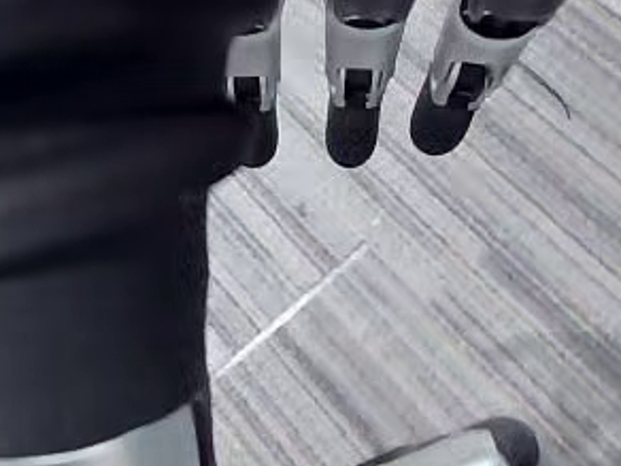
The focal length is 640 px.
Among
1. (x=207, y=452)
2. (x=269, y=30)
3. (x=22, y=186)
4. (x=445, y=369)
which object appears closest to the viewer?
(x=22, y=186)

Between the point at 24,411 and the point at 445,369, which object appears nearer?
the point at 24,411

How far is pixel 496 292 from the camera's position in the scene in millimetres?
582

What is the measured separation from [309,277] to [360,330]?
7.1 centimetres

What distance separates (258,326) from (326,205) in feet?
0.45

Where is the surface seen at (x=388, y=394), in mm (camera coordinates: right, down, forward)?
(67, 142, 559)

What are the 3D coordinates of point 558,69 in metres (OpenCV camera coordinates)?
(0.230, -0.151, 0.654)

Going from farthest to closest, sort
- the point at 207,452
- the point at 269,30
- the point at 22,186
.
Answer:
the point at 269,30 → the point at 207,452 → the point at 22,186

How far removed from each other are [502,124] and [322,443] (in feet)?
1.12

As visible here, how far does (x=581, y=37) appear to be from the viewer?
66.2 centimetres

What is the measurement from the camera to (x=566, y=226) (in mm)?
596

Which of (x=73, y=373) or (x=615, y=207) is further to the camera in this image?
(x=615, y=207)

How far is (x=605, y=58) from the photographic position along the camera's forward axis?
65.1cm

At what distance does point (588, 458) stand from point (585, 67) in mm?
359

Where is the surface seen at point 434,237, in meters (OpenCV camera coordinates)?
(0.113, 0.005, 0.610)

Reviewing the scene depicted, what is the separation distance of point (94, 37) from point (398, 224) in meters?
0.58

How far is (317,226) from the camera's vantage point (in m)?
0.63

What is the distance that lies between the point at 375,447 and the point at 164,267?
0.52 metres

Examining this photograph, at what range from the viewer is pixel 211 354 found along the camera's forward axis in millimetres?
595

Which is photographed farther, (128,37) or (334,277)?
(334,277)

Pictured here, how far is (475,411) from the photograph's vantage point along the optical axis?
545mm

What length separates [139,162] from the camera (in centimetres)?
5.1

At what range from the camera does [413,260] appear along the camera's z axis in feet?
1.99
